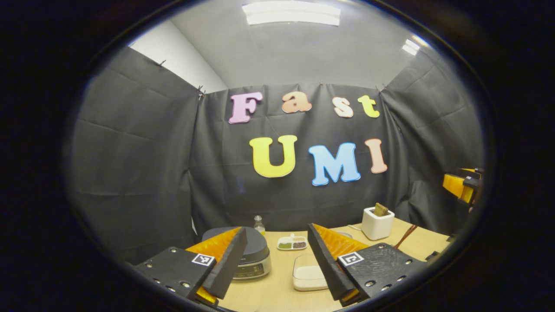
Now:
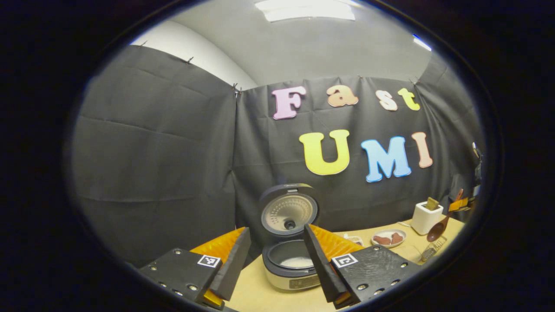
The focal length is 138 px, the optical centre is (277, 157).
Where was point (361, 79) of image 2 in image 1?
[321, 85]
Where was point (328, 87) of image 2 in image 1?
[284, 93]
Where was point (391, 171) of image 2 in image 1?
[338, 176]
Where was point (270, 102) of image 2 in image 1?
[228, 107]
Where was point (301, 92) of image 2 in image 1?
[257, 98]
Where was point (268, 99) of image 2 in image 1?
[226, 104]
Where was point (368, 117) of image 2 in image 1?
[320, 123]
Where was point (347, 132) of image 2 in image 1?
[295, 138]
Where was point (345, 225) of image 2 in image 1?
[293, 226]
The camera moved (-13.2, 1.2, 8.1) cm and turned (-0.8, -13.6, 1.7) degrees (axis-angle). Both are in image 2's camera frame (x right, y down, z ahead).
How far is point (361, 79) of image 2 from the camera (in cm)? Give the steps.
Match in image 1: (321, 85)
Lens distortion: too large to triangulate
Depth: about 93.6 cm
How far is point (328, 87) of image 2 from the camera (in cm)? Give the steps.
Match in image 1: (284, 93)
Lens distortion: too large to triangulate
Depth: about 104.6 cm
